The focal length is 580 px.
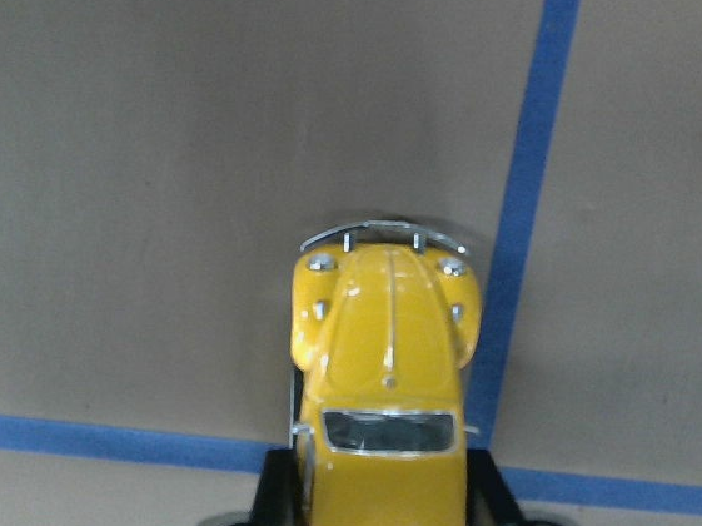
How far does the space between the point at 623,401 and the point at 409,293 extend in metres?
0.086

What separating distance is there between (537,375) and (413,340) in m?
0.055

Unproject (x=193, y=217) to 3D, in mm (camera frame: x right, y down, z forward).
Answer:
(-43, -12, 156)

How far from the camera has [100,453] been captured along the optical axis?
0.533ft

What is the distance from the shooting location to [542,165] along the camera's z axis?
0.166 meters

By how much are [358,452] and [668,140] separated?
0.414 ft

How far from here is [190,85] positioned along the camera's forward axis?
15.1 centimetres

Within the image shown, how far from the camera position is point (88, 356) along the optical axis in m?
0.158

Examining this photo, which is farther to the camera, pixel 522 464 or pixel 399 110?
pixel 522 464

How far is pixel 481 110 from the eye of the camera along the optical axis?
16.2 cm

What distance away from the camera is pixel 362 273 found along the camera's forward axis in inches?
5.81

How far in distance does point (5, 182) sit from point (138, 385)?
64mm

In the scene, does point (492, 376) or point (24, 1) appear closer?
point (24, 1)

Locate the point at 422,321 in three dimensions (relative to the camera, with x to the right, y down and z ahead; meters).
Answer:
(0.018, 0.014, 0.144)

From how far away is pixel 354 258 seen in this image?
15.0 cm

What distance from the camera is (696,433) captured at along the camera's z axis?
185 mm

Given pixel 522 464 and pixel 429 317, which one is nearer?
pixel 429 317

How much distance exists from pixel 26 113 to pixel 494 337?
142 millimetres

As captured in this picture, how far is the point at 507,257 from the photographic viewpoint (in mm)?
169

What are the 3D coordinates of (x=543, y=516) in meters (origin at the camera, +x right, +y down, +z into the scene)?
(0.061, 0.080, 0.183)

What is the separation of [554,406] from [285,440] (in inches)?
3.25
